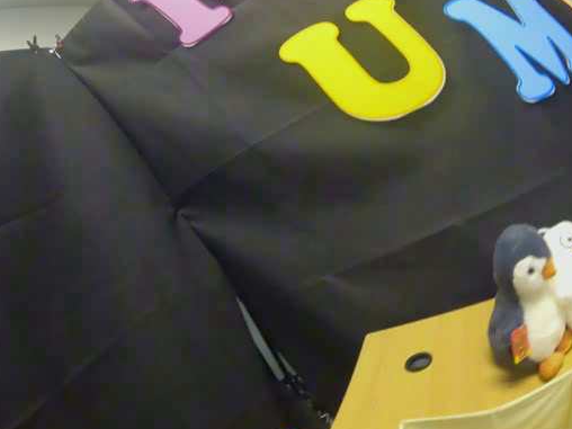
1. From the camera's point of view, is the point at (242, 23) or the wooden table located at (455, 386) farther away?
the point at (242, 23)
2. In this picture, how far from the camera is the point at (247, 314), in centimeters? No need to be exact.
101 centimeters
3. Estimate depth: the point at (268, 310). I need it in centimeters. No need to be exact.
98 centimeters
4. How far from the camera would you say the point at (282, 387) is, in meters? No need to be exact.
0.95 meters
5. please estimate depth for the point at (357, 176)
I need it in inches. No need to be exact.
33 inches
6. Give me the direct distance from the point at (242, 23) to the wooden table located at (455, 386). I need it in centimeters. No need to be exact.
96 centimeters
